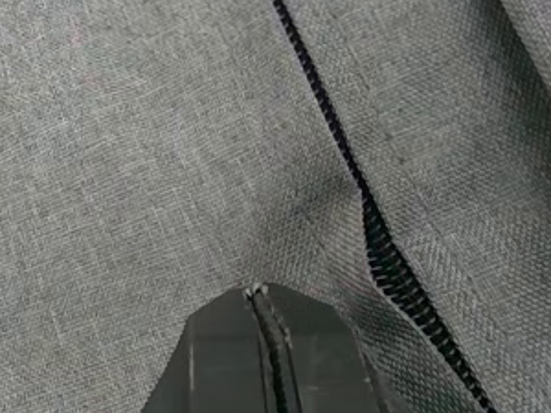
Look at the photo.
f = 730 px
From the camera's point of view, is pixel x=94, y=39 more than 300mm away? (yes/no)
No.
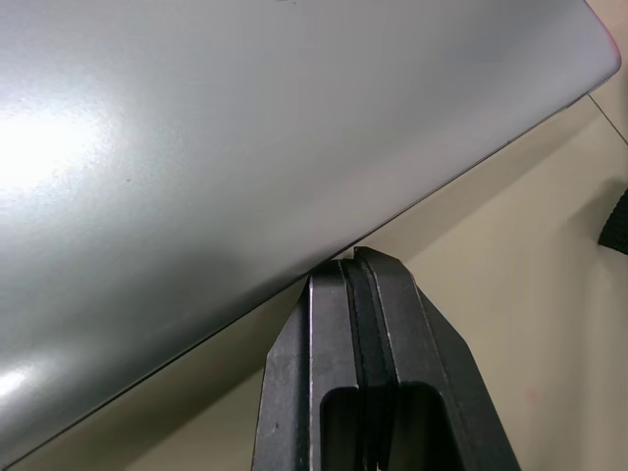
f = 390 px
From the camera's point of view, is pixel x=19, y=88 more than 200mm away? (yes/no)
No.
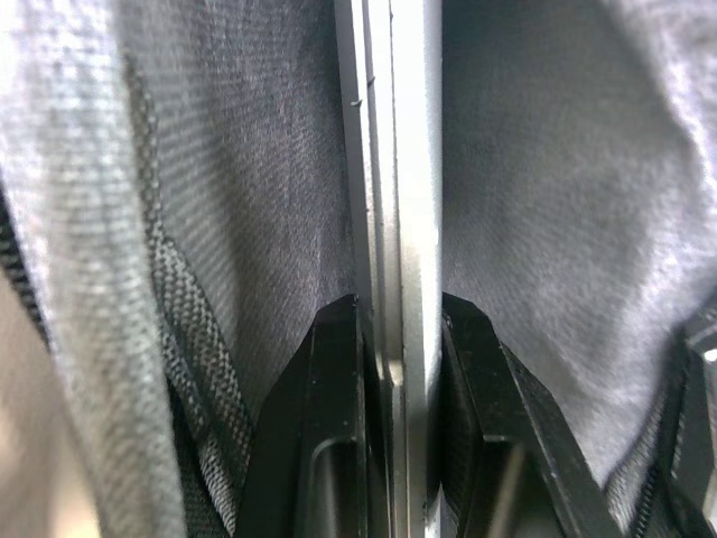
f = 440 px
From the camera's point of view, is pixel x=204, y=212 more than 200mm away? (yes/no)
No.
